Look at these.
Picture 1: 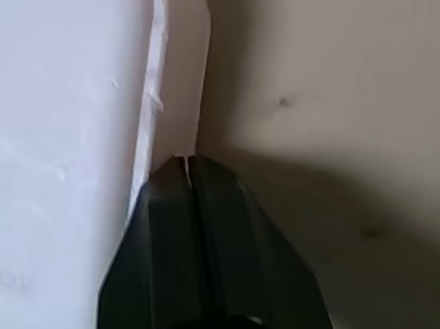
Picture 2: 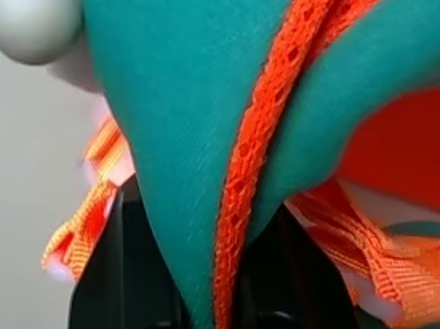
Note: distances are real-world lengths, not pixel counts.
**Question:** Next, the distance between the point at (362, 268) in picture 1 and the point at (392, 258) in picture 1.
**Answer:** 0.7 centimeters

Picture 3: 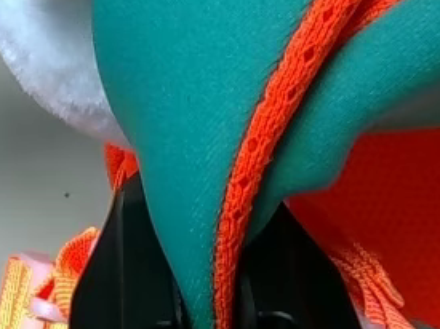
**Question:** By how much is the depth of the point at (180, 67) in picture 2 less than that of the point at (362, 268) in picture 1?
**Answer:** 6.2 centimeters

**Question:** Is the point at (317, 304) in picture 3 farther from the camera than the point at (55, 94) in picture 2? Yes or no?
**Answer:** no

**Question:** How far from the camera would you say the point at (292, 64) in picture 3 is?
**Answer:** 7.2 centimeters

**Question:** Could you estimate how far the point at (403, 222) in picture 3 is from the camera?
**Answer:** 18.8 centimeters

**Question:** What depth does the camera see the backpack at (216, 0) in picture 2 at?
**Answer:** 7.4 centimeters

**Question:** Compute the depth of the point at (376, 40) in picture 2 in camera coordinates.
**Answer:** 7.3 centimeters

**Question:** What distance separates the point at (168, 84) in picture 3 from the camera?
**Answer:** 8.3 centimeters

